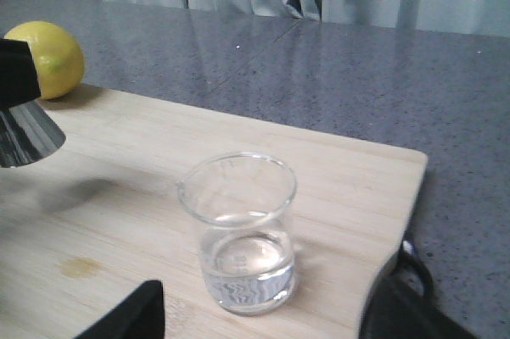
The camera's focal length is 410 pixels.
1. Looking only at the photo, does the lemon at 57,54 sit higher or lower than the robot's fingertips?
The lemon at 57,54 is higher in the photo.
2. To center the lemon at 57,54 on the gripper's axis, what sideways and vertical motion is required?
6.8 in left and 2.3 in up to line up with the lemon at 57,54.
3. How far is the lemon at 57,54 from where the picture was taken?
The depth is 13.5 in.
